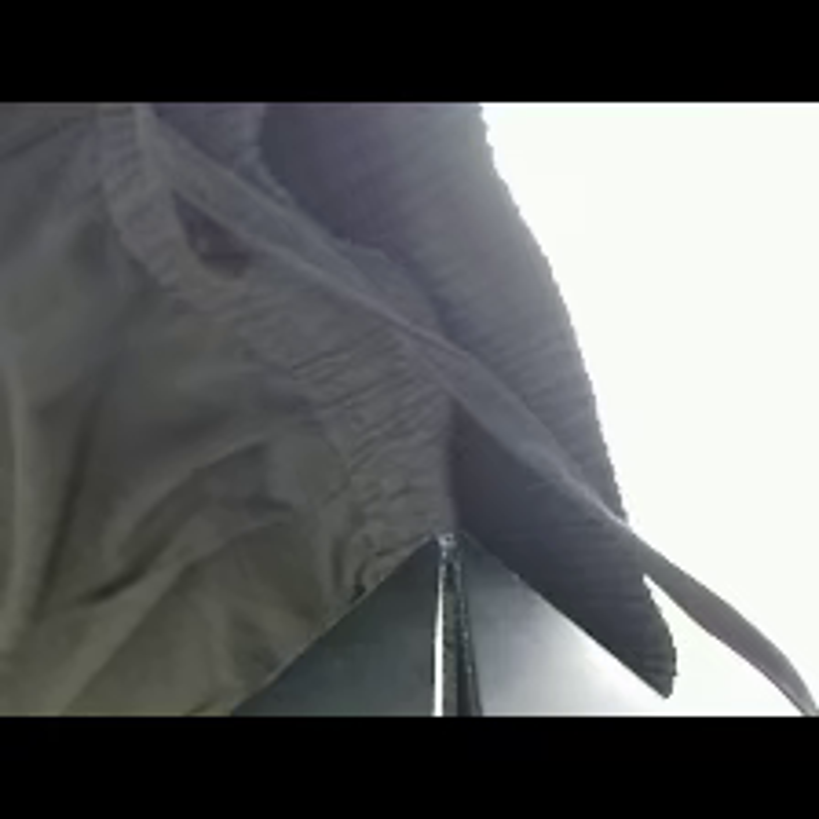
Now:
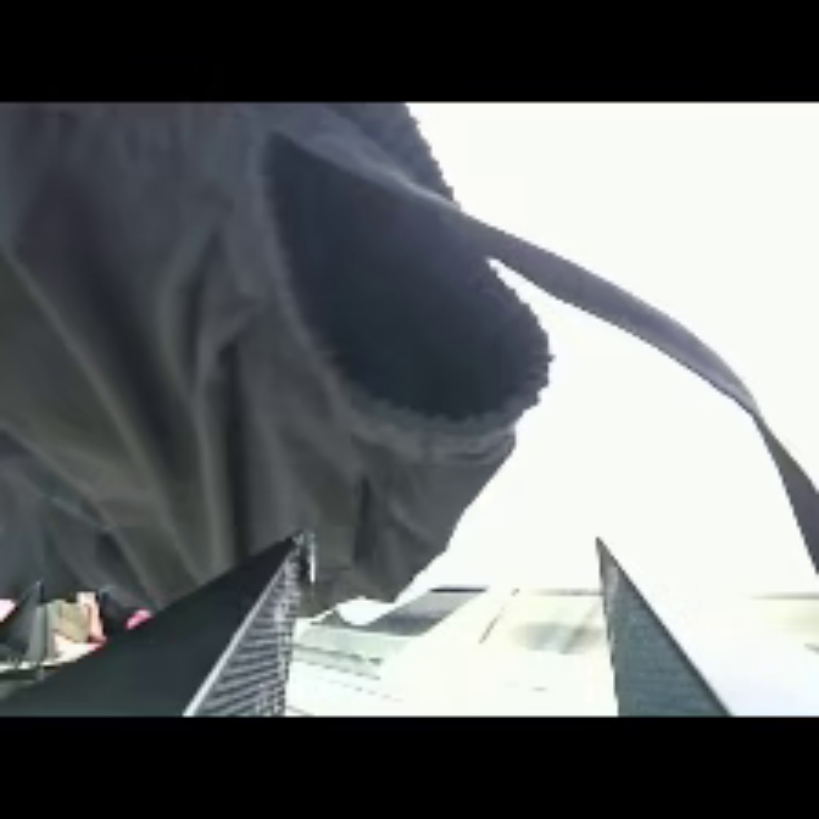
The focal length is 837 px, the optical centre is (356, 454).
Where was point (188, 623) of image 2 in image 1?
on the gripper
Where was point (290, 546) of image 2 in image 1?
on the gripper
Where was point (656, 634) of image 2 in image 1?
on the gripper
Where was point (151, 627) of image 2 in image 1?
on the gripper
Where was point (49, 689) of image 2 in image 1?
on the gripper
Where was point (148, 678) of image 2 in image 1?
on the gripper
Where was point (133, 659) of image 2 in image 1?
on the gripper
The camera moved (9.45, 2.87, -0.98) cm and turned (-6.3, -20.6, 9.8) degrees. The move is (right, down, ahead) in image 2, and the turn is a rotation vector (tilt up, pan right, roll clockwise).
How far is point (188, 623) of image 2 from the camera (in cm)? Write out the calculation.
In image 1: it moves with the camera, so can't triangulate
Depth ≈ 12.3 cm
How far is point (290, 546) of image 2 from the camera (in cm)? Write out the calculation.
In image 1: it moves with the camera, so can't triangulate
Depth ≈ 16.1 cm
